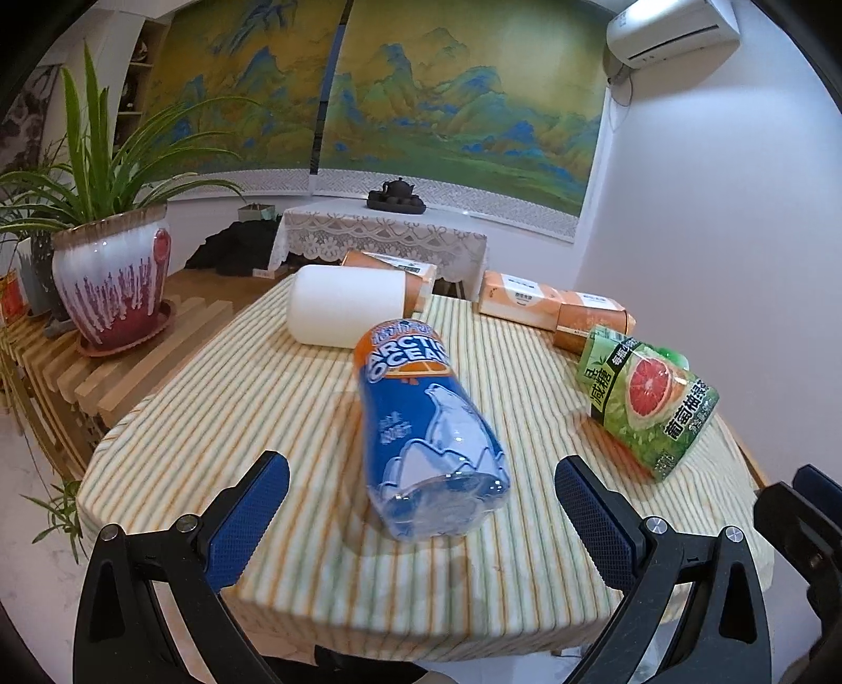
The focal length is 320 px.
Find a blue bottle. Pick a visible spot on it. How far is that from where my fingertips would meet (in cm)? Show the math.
Where the fingertips would meet: at (422, 442), depth ≈ 13.1 cm
Blue bottle: at (427, 437), depth ≈ 13.0 cm
Ahead = object depth - fingertip depth = 13.0 - 13.1 = -0.1 cm
Right of the fingertips ≈ 0.2 cm
Down from the fingertips ≈ -0.2 cm
Total distance = √(ahead² + right² + down²) = √((-0.1)² + 0.2² + (-0.2)²) = 0.3 cm
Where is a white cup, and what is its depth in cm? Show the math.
Location: (348, 305)
Opposite edges: (342, 348), (348, 267)
Apparent size = √((348 - 342)² + (348 - 267)²) = 81 px
Physical size ≈ 7.0 cm
Distance = focal length × physical size / apparent size = 320 × 7.0 / 81 = 27.7 cm
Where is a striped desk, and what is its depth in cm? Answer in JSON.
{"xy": [253, 411], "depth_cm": 20.5}
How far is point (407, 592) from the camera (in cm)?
12.3
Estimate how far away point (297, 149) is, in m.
1.424
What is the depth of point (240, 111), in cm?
126.3
